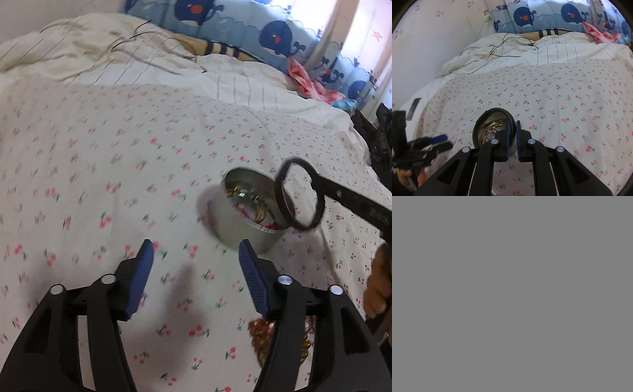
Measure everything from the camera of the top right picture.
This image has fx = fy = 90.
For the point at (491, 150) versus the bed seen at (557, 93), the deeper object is the bed seen at (557, 93).
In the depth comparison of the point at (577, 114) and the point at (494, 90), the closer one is the point at (577, 114).
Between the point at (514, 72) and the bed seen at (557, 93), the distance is 23 cm.
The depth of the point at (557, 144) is 15 cm.
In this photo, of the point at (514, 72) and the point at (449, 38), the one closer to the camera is the point at (514, 72).
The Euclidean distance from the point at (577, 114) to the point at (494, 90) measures 29 cm.
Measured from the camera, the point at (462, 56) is 60 cm away.
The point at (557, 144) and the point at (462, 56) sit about 80 cm from each other.
